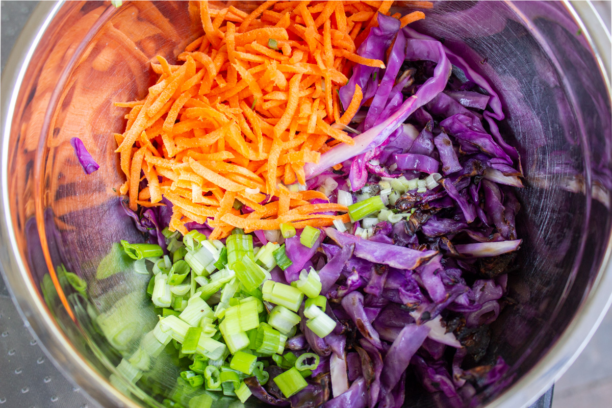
The longest side of the shredded carrot seen at (x=352, y=106) is approximately two centimetres.
The maximum extent of the orange carrot strip seen at (x=289, y=106) is roughly three centimetres.
The length of the chopped green onion seen at (x=141, y=249) is about two centimetres.
The vector from the chopped green onion seen at (x=141, y=249) to the shredded carrot seen at (x=352, y=106) has a length of thirteen centimetres.
